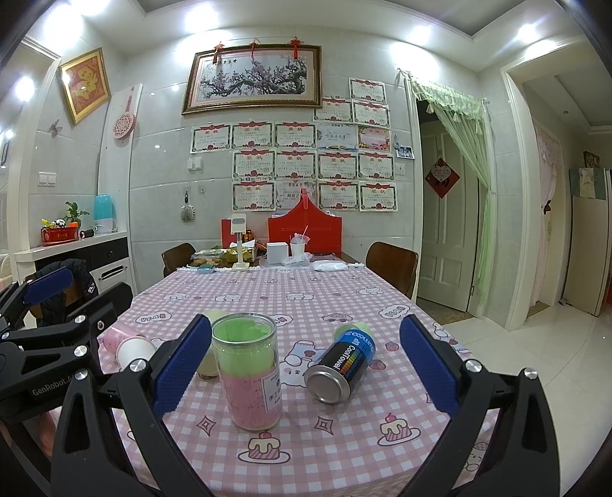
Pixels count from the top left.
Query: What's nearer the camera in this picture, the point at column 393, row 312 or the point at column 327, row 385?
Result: The point at column 327, row 385
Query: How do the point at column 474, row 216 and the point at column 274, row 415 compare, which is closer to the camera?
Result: The point at column 274, row 415
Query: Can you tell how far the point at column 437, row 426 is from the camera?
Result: 19.4 cm
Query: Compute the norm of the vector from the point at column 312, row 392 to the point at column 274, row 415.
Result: 6.6 cm
